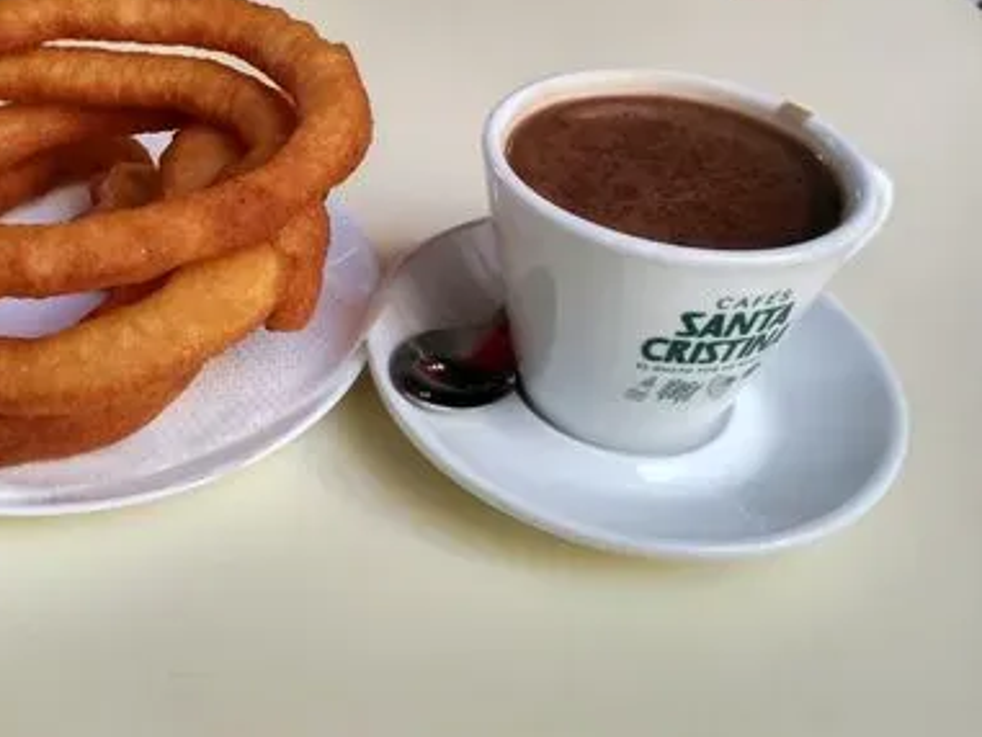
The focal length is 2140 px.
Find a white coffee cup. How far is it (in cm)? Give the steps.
Pixel: (655, 297)
Edges: (521, 364), (862, 158)
Apparent size = sqrt((862 - 521)^2 + (364 - 158)^2) = 398 px
Real size: about 10.7 cm
Depth = focal length * real size / apparent size = 2140 * 10.7 / 398 = 57.5 cm
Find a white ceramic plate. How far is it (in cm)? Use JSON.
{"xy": [114, 472], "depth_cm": 57.9}
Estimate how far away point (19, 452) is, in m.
0.579
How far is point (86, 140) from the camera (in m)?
0.687
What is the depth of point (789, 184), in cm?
59.6
